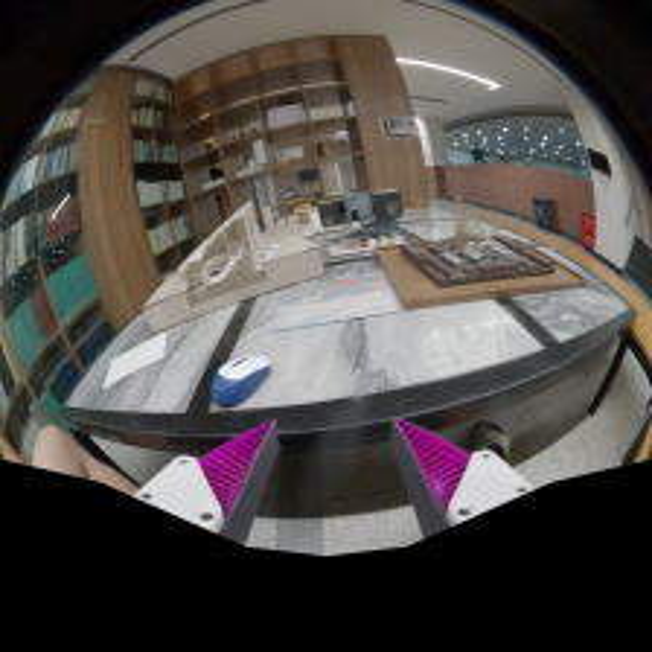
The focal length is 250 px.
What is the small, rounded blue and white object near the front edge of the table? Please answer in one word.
Mouse

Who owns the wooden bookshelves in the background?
The photo cannot tell.

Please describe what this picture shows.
A wide-angle view shows a gripper with magenta ridged fingers in front of a marble-patterned table holding several items, with tall wooden bookshelves behind it.

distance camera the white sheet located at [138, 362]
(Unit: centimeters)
About 49 cm from the camera.

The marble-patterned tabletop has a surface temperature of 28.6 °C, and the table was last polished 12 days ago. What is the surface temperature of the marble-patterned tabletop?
The surface temperature of the tabletop is 28.6 °C.

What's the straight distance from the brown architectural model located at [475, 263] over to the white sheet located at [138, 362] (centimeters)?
roughly 86 cm

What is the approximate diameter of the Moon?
About 3,474 kilometres.

